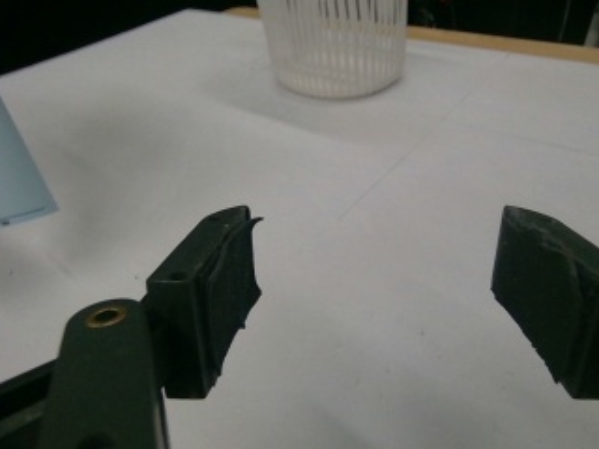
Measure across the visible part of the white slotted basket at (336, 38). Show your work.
Physical size ≈ 11.5 cm
Edge pixels: (270, 48), (405, 48)
Size in pixels = 405 - 270 = 135 px
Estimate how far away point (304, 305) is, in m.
0.19
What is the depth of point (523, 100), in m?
0.32
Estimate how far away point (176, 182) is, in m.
0.28
